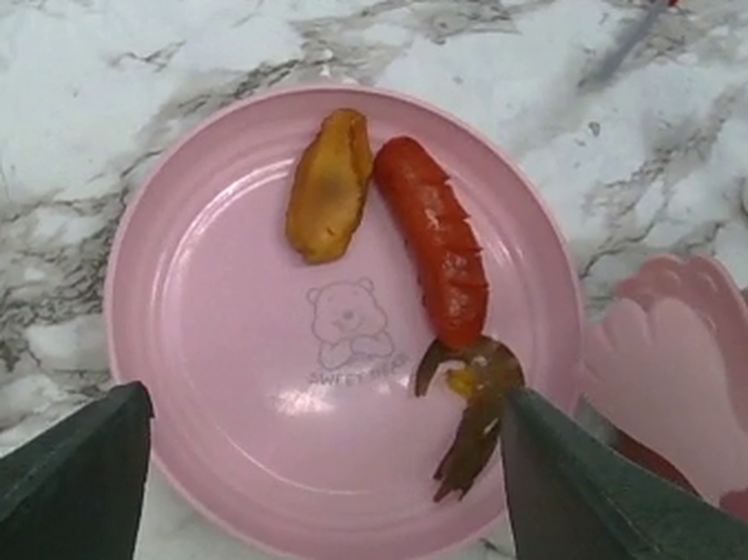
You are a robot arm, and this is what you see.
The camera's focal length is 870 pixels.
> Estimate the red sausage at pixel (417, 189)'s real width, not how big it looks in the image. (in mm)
27 mm
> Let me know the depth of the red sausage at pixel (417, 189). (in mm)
370 mm
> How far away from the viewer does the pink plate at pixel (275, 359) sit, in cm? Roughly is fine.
36 cm
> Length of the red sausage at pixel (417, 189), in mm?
93 mm
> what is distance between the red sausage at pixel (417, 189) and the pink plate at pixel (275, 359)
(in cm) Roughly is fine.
9 cm
